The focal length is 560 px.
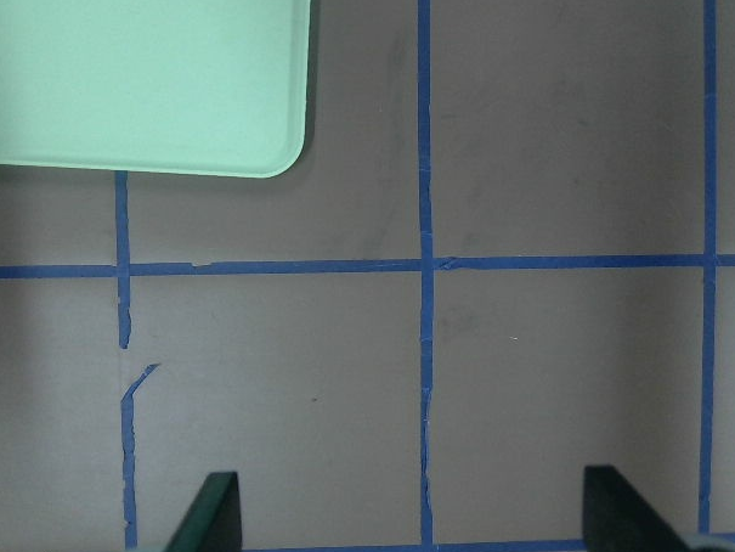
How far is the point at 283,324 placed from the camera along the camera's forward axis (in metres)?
0.459

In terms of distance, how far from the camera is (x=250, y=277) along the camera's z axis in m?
0.457

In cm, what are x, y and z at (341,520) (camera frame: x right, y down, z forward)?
(-2.1, 20.2, 46.4)

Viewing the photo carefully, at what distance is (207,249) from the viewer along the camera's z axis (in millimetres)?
456

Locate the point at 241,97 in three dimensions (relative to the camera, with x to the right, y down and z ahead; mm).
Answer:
(-101, -142, 452)

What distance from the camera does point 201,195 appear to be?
0.455 meters

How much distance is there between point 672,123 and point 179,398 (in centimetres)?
46.4

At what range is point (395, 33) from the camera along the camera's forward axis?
45.7cm

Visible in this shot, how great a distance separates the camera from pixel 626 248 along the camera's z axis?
18.42 inches

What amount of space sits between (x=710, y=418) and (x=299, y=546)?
1.180 feet

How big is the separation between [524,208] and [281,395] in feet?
0.824

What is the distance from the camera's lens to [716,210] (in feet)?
1.541

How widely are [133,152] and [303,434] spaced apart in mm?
265

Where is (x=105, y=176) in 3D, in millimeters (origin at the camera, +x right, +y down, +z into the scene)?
(-210, -79, 451)

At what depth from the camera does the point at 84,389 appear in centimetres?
45.4

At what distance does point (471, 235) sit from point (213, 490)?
36.2cm

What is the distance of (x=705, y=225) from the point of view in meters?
0.470

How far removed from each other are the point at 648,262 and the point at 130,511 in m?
0.473
